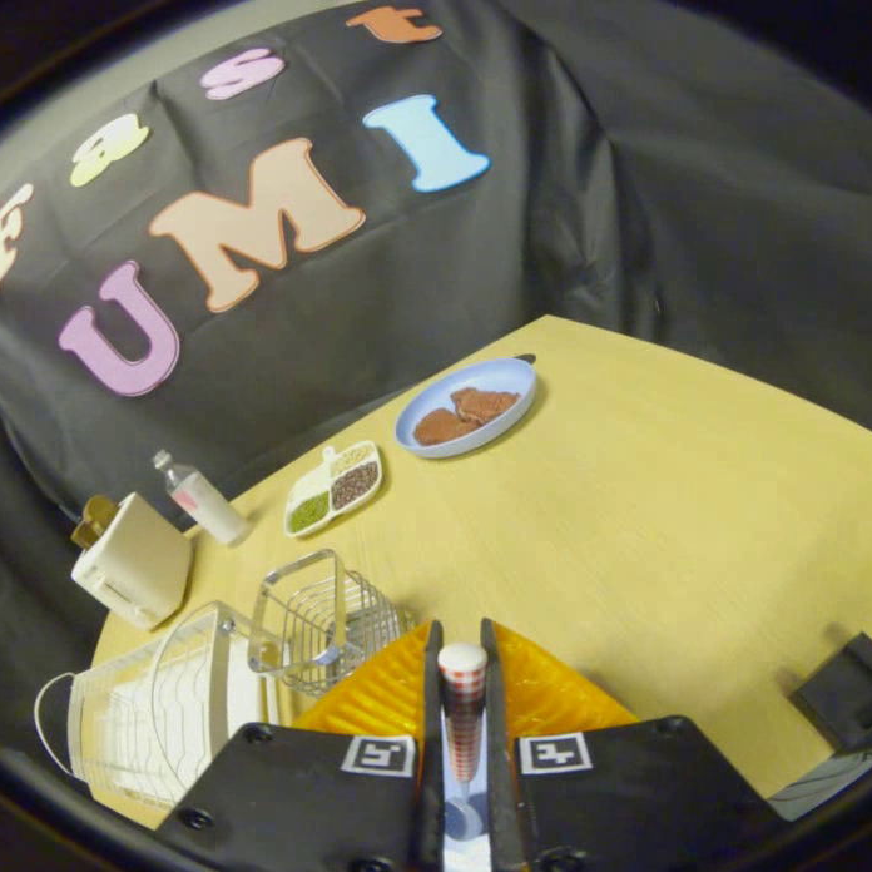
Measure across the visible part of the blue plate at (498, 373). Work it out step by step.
True size ≈ 20.8 cm
Edges: (399, 443), (536, 374)
Size in pixels = √((536 − 399)² + (443 − 374)²) = 153 px
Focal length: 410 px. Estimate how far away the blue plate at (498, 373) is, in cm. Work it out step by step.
Distance from the camera = focal length × true size ÷ size in pixels = 410 × 20.8 ÷ 153 = 55.7 cm
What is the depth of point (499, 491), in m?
0.391
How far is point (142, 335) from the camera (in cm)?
66.5
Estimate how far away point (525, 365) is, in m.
0.513
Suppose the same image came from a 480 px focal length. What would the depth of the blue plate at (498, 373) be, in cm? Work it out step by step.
Distance from the camera = focal length × true size ÷ size in pixels = 480 × 20.8 ÷ 153 = 65.3 cm
